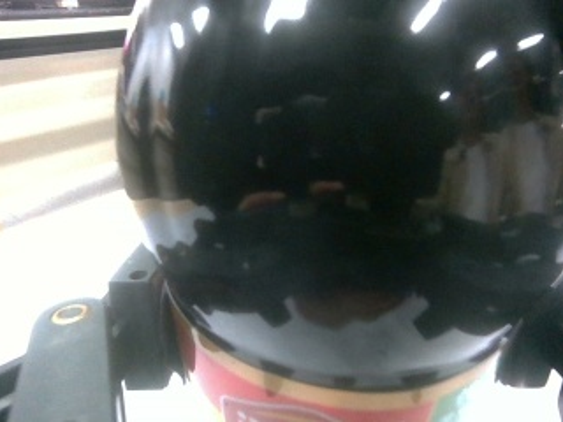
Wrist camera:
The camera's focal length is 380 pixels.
How far does the camera sit from the glossy black bottle at <352, 159>?
(a) 1.8 in
(b) 3.2 in
a
How far does the camera sit from pixel <284, 285>?
(a) 2.1 in
(b) 3.1 in
a
How far does the camera sit from pixel <43, 72>?
(a) 93.8 in
(b) 47.4 in
(c) 23.9 in
b
How far does the camera sit from pixel <67, 134>?
(a) 52.2 in
(b) 25.9 in
a
How far does the camera sit from pixel <268, 64>?
(a) 8.2 in
(b) 0.8 in
(c) 1.8 in
(d) 3.8 in
c
How far does the camera sit from pixel <78, 287>?
(a) 9.7 in
(b) 16.7 in
a
How far away from the viewer does pixel <141, 264> sit?
(a) 3.1 in
(b) 6.2 in
a
